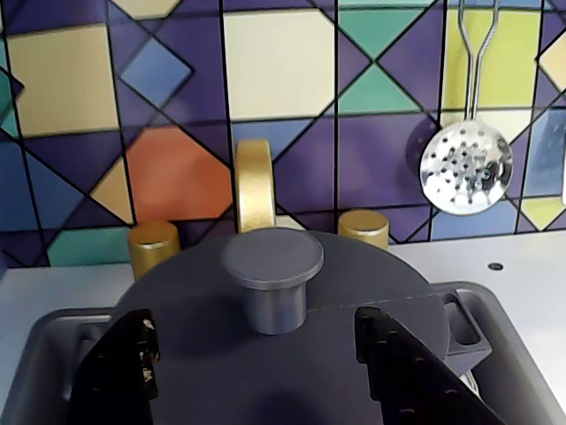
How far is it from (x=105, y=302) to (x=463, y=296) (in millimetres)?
190

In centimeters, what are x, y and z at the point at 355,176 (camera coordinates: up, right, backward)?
(1.8, 2.9, -32.8)

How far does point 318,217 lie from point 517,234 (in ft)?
0.425

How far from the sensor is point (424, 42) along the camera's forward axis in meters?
0.299

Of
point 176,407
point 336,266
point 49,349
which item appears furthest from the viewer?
point 49,349

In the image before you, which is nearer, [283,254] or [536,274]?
[283,254]

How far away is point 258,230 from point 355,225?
5.88 inches

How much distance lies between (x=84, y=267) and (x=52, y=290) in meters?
0.026

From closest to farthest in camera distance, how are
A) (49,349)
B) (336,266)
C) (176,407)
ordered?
(176,407)
(336,266)
(49,349)

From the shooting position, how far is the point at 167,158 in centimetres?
31.3

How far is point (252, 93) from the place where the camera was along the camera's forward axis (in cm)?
30.2

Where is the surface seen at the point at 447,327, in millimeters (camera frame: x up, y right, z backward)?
(-33, 40, -160)

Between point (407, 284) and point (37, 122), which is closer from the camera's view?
point (407, 284)

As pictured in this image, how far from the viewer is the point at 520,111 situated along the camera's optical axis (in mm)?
324

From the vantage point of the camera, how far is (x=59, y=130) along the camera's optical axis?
303 mm

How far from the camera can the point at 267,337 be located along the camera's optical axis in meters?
0.154

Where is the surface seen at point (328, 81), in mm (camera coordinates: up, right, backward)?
(67, 13, -303)

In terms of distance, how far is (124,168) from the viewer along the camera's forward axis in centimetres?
31.4

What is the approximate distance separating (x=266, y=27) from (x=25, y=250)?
19.1 cm

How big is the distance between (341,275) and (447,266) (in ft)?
0.549

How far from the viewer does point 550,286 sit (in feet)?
1.025

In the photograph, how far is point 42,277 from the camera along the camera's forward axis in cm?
33.0

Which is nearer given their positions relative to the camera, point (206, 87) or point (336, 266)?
point (336, 266)
